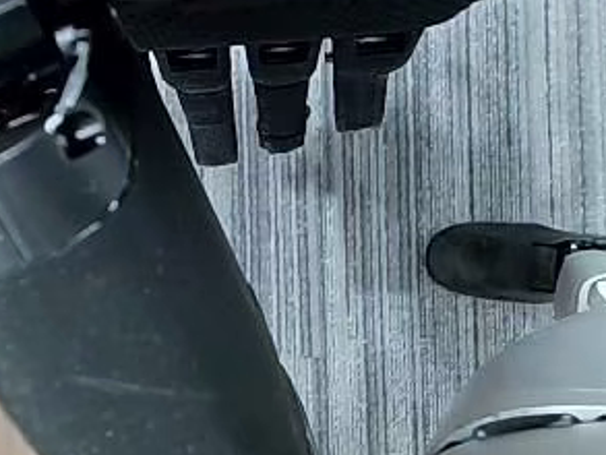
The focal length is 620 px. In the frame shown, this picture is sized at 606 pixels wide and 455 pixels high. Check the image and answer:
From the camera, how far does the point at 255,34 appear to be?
71 mm

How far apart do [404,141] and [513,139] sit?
89mm

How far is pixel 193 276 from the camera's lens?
7.4 cm

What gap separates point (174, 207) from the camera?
71 millimetres

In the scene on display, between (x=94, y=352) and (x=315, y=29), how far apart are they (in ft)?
0.146

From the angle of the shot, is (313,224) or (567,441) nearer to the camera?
(567,441)

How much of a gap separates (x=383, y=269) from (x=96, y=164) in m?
0.550

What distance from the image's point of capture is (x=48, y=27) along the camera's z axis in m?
0.056

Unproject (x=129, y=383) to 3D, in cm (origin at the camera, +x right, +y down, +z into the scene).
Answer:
(-2.0, 1.8, 7.2)

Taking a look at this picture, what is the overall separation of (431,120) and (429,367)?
0.726 ft

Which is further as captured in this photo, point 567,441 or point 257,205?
point 257,205

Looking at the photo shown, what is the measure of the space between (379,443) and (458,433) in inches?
19.07

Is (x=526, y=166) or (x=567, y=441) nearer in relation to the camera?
(x=567, y=441)

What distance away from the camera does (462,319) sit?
0.589 metres

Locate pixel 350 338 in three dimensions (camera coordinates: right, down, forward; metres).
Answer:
(0.042, 0.104, 0.612)

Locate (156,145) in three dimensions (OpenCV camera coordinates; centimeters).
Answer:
(-1.6, -0.9, 6.8)

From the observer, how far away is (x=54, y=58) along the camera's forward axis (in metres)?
0.058

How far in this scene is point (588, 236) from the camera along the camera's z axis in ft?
1.823

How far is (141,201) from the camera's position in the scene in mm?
66

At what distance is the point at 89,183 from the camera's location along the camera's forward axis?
2.39 inches

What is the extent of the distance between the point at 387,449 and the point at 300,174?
268 mm
